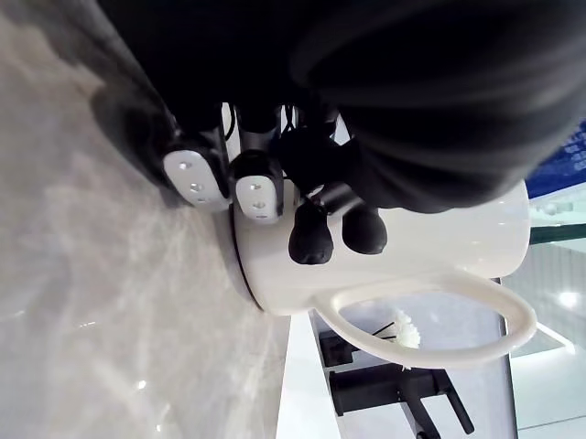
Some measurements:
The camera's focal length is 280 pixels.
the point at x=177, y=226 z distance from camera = 0.108 m.
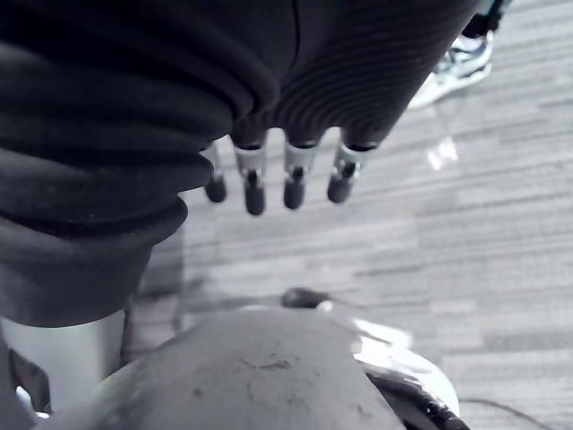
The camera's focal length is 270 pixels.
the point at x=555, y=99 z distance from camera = 0.529 m.
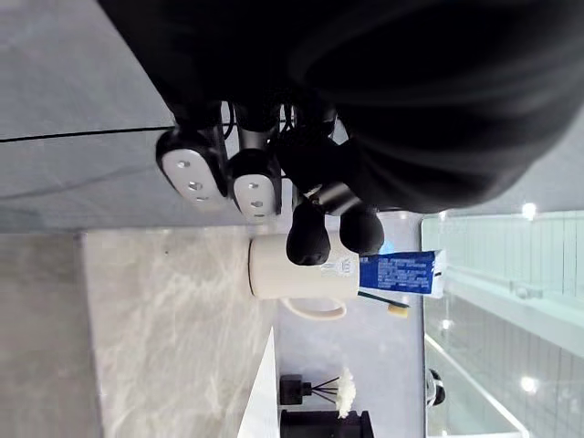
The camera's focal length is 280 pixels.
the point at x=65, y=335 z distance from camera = 0.080 m.
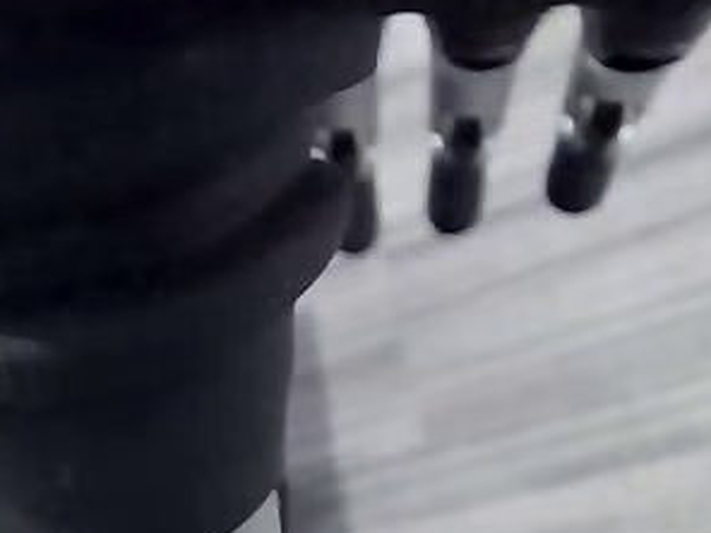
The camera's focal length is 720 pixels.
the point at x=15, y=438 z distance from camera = 0.064 m.
